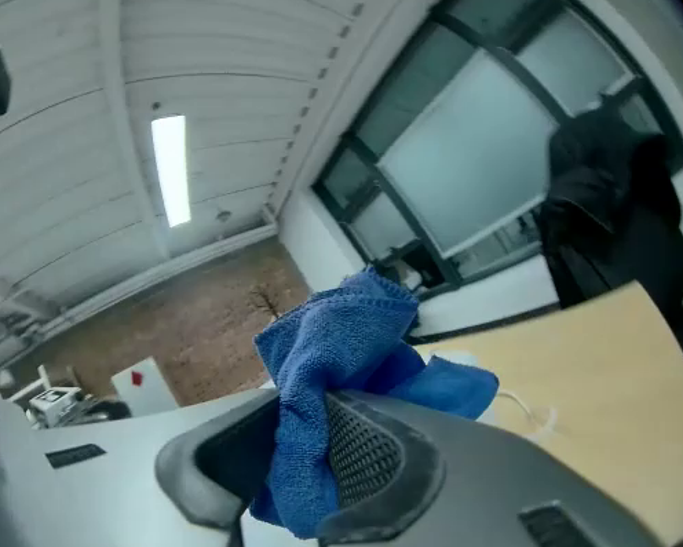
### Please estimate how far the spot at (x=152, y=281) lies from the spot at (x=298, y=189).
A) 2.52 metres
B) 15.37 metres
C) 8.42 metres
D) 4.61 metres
A

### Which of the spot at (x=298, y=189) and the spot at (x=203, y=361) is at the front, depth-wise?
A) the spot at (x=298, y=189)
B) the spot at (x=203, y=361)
B

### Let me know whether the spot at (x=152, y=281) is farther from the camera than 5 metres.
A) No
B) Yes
A

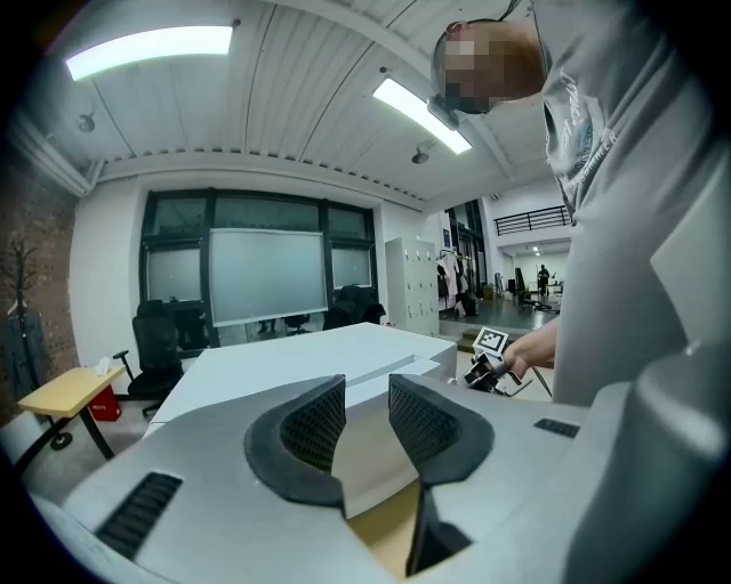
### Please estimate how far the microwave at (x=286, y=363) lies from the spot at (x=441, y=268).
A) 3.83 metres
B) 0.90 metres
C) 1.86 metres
A

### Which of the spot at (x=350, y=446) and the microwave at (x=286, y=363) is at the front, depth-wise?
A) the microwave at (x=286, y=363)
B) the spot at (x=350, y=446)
B

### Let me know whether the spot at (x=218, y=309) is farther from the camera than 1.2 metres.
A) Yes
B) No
A

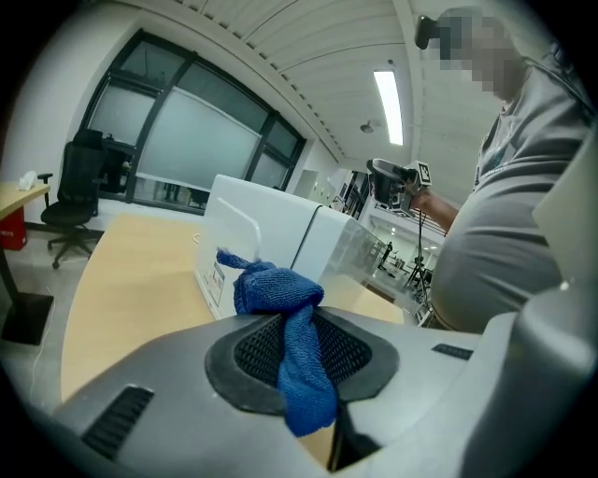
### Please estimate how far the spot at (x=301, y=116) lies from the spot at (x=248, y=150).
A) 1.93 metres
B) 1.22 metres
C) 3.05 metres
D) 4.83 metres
B

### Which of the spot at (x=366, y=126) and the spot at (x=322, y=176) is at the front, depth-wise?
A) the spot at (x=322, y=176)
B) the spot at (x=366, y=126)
B

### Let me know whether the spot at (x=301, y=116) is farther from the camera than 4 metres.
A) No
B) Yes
A

